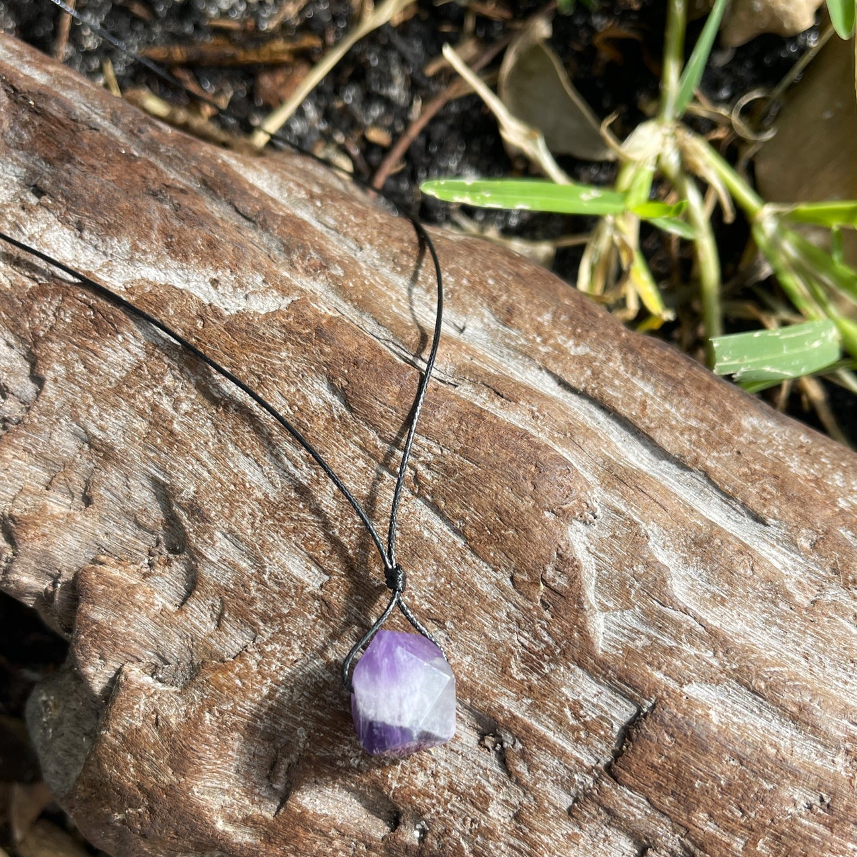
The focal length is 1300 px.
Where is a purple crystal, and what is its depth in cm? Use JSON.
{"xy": [403, 695], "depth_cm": 17.7}
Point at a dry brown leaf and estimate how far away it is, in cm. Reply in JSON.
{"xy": [548, 95], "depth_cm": 25.0}
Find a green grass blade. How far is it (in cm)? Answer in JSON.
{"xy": [541, 196], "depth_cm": 22.4}
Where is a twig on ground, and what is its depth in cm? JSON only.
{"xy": [511, 123], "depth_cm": 24.6}
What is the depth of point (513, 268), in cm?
21.0
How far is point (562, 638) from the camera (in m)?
0.186
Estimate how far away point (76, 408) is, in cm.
19.4
